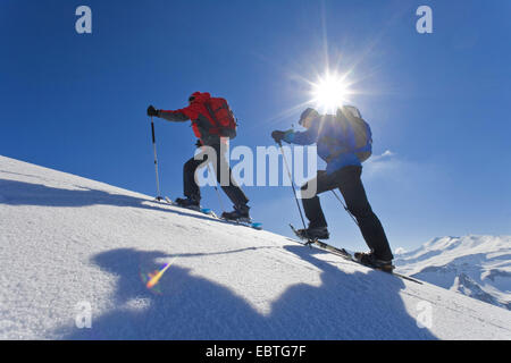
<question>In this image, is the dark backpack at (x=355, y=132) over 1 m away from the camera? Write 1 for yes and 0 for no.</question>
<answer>1</answer>
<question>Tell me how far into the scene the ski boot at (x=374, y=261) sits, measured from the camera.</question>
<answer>2.34 m</answer>
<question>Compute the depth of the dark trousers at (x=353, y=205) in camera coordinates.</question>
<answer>2.39 m</answer>
